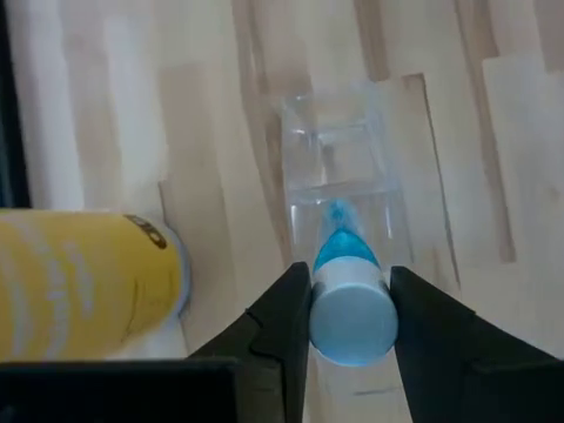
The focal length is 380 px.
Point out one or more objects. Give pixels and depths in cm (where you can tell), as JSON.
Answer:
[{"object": "small blue bottle", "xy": [348, 308], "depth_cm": 8.8}, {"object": "clear toothbrushing station", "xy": [338, 176]}]

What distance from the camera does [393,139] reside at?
0.929 feet

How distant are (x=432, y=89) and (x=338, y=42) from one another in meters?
0.08

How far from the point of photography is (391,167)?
283mm

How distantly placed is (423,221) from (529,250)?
0.08m

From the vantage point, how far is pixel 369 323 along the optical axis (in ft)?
0.29

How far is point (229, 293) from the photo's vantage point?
0.31 meters

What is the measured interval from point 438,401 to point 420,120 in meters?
0.25

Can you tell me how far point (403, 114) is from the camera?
281 millimetres

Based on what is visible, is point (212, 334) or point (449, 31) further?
point (212, 334)

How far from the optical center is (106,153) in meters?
0.34

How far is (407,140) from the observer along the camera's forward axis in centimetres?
28.1

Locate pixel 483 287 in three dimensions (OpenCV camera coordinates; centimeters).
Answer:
(14.9, 5.6, 26.8)

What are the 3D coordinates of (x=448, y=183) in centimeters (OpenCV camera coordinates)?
(12.4, -2.1, 27.4)

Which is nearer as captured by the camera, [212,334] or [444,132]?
[444,132]

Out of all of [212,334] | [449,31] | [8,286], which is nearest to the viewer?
[8,286]

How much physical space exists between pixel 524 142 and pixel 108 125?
334 mm

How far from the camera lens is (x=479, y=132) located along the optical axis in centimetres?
26.8
